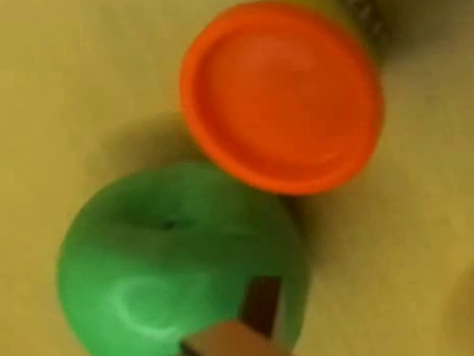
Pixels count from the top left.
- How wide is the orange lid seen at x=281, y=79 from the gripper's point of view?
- About 5.1 centimeters.
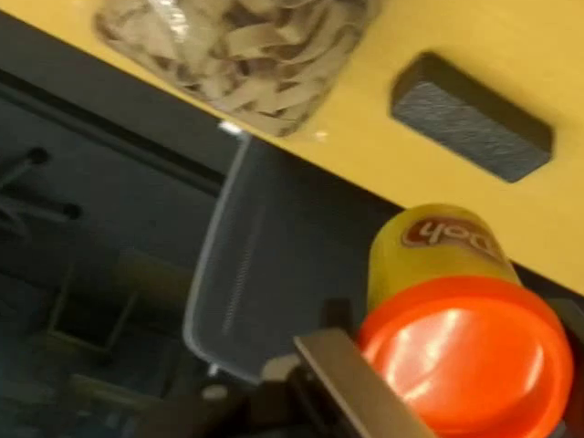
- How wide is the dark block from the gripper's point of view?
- About 5.4 centimeters.
